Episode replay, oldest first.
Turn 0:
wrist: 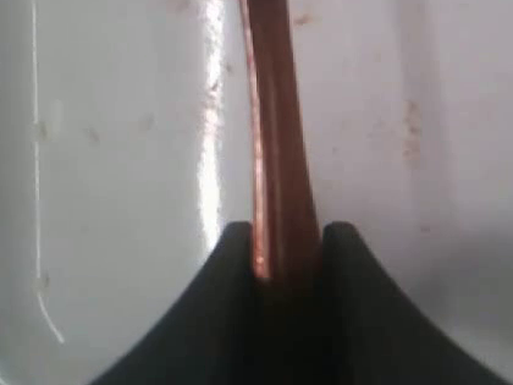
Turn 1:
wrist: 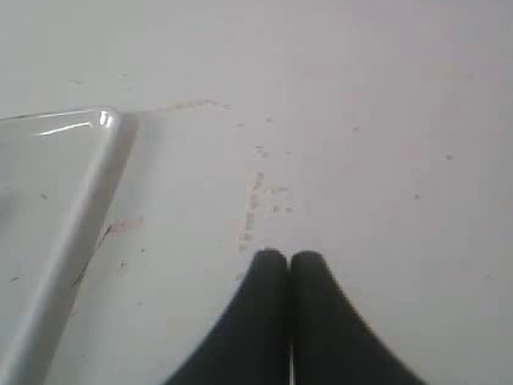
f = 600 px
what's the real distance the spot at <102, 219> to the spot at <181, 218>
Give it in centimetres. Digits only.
5.5

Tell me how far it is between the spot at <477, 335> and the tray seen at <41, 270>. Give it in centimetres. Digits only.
24.5

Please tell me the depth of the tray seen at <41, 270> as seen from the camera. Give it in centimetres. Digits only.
37.0

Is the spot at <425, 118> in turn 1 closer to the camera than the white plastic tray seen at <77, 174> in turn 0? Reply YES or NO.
NO

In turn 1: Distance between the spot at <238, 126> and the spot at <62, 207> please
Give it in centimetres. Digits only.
13.2

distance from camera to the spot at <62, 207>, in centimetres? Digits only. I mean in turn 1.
41.0

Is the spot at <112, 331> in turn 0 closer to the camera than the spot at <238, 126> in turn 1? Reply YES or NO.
YES

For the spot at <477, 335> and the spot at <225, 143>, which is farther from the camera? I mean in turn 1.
spot at <225, 143>

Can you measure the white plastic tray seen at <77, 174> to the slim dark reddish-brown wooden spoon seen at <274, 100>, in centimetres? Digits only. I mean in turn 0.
9.4

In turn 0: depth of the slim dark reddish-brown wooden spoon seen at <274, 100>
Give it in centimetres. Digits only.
10.0

